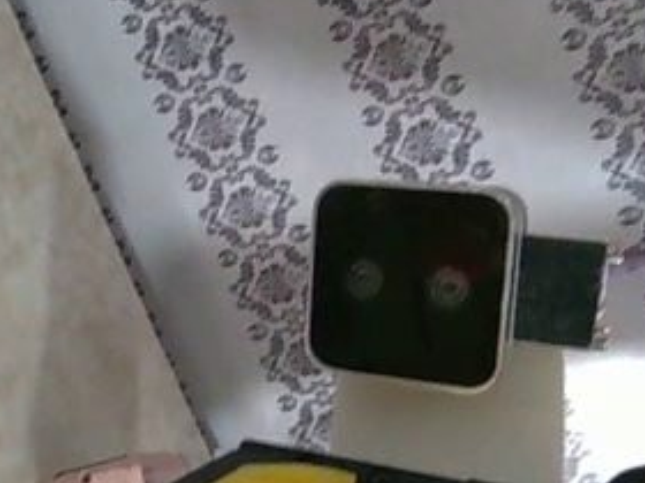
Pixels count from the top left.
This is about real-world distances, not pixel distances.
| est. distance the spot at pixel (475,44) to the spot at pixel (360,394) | 432 mm |
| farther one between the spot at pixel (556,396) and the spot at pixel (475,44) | The spot at pixel (475,44) |
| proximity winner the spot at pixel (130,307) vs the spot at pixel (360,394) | The spot at pixel (360,394) |
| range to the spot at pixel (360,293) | 196 mm |
